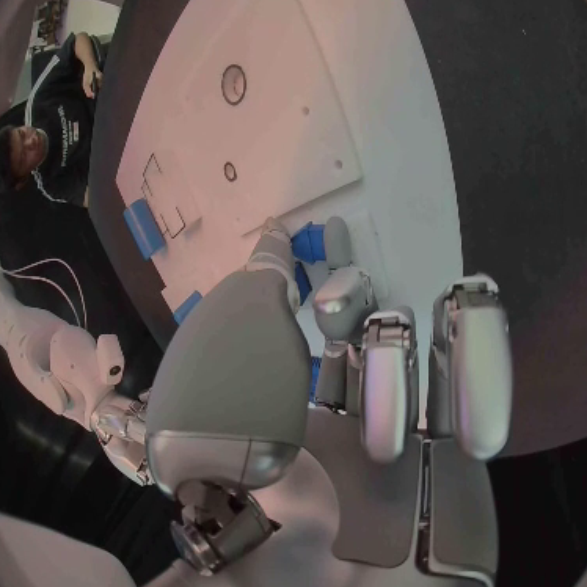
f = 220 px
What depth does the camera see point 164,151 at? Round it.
Approximately 6 inches
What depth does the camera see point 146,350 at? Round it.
Approximately 30 inches
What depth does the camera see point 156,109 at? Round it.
Approximately 6 inches
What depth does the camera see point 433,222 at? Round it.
Approximately 4 inches
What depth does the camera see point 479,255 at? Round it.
Approximately 4 inches
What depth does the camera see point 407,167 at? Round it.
Approximately 4 inches
